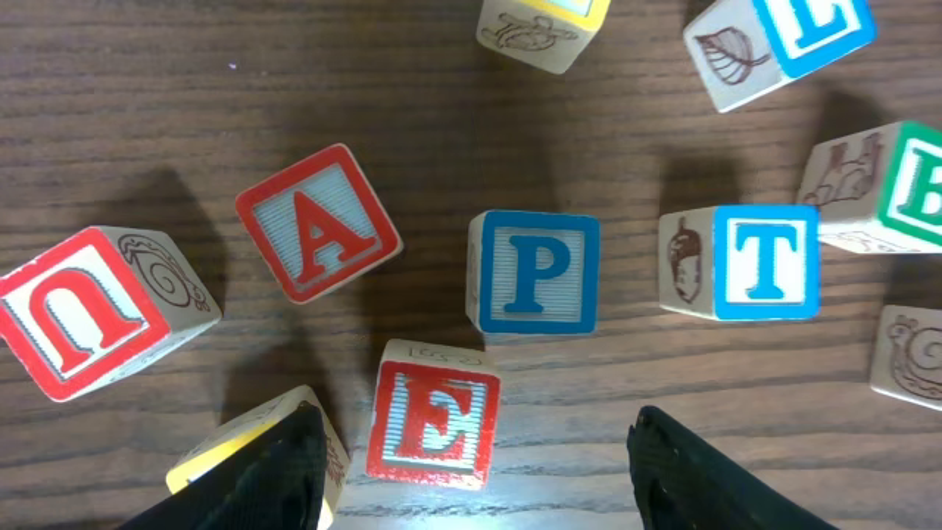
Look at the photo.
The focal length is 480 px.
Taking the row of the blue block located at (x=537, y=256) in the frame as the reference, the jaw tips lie below it.
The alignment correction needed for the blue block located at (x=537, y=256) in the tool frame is 1.6 cm right and 2.2 cm up.
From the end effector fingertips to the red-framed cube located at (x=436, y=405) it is 2.2 cm.
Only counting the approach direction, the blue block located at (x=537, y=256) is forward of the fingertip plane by 3.6 cm.
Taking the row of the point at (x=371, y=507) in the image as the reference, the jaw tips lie above it.
